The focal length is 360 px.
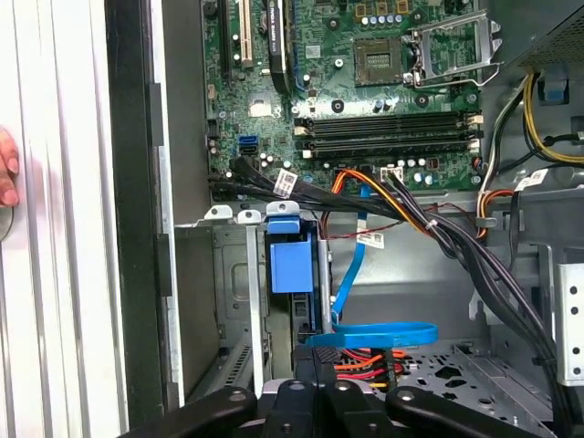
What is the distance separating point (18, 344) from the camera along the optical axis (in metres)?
0.370

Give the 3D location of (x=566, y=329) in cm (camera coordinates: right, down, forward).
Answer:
(13.7, 5.3, 17.7)

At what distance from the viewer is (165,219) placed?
0.603 feet

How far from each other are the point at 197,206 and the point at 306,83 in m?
0.148

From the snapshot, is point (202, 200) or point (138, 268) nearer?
point (138, 268)

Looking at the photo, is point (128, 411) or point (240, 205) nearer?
point (128, 411)

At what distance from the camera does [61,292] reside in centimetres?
36.6

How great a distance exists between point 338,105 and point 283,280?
19.8 cm

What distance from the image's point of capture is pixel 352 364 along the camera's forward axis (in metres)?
0.200

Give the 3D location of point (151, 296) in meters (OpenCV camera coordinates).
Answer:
(-0.068, 0.036, 0.178)

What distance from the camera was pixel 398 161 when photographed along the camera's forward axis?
314 mm

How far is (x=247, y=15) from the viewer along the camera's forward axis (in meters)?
0.321

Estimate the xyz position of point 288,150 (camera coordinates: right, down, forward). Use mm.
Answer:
(-1, -66, 329)

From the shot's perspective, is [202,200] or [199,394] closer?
[199,394]

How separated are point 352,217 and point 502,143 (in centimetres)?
15.0

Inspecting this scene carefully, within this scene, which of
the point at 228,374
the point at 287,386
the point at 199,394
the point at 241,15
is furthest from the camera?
the point at 241,15

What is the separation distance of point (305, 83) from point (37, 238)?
31.0cm

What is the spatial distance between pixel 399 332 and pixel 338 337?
0.108 feet

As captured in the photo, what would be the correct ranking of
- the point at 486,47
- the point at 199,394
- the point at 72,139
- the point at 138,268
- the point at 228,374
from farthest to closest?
the point at 72,139, the point at 486,47, the point at 228,374, the point at 199,394, the point at 138,268

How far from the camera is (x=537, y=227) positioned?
0.813 feet

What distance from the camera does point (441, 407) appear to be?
9.8cm

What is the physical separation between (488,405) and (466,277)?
126 millimetres

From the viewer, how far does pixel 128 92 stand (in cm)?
17.8
